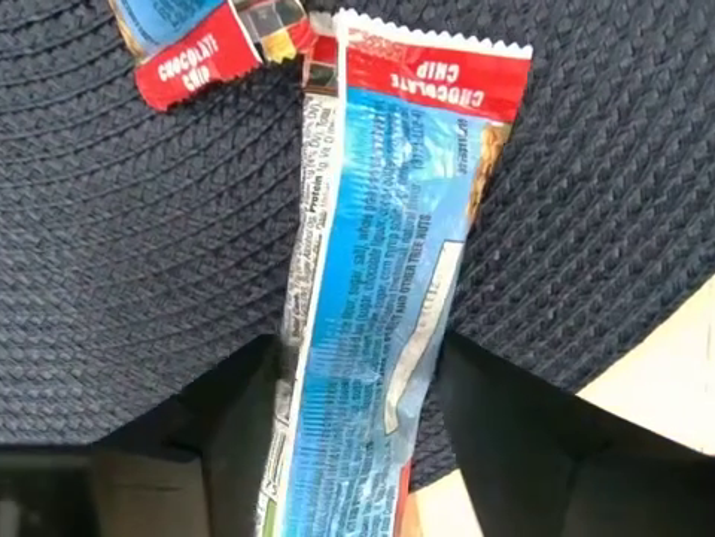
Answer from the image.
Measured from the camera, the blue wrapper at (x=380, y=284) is 9.1 cm away.
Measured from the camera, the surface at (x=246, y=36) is 7.9 cm away.
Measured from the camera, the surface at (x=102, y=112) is 10.0 cm away.
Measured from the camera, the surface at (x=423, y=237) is 9.1 cm away.
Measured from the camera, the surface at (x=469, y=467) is 9.0 cm away.
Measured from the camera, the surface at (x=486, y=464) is 8.3 cm away.
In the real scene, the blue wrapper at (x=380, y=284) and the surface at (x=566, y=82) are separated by 5.9 cm, point to point.
